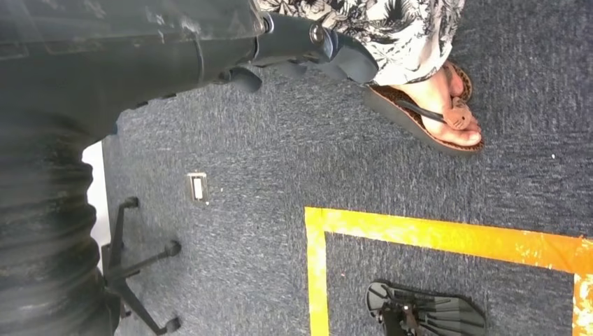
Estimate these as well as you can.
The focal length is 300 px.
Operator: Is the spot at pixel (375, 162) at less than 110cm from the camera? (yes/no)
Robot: yes
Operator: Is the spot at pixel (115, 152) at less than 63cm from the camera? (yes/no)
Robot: no
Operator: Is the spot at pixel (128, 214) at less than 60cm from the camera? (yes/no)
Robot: no
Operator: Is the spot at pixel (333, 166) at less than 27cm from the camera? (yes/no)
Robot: no
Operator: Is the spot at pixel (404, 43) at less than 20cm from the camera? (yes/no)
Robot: no
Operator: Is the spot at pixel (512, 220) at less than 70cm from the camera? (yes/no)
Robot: yes
